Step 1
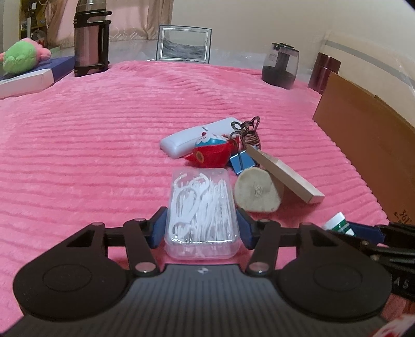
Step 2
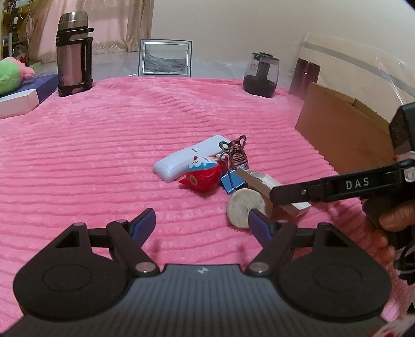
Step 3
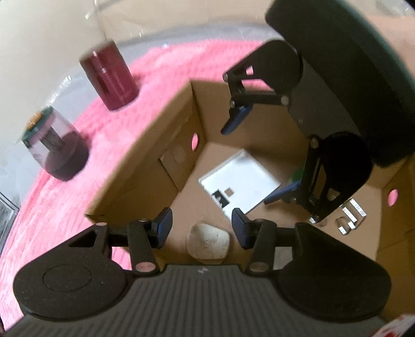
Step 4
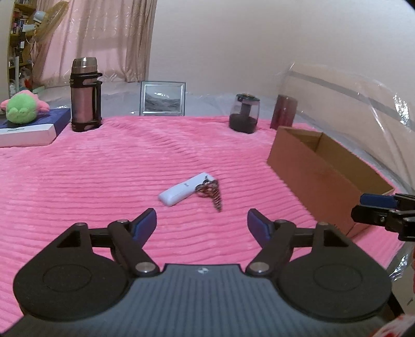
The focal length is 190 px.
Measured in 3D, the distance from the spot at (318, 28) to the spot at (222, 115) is 134 cm.
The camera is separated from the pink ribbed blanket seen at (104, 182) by 41 cm.
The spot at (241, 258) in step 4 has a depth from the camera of 29 cm.
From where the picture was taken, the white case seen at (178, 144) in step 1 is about 24 cm away.
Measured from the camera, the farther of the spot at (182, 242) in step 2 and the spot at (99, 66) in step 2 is the spot at (99, 66) in step 2.
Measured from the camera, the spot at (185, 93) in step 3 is 23 cm away.
